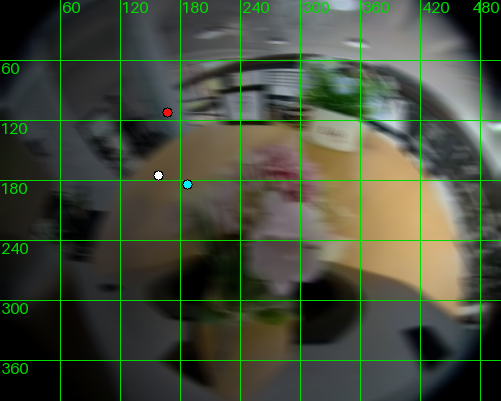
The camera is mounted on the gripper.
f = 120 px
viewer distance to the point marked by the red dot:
38 inches
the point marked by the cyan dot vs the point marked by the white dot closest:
The point marked by the cyan dot
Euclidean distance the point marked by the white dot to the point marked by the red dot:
55 inches
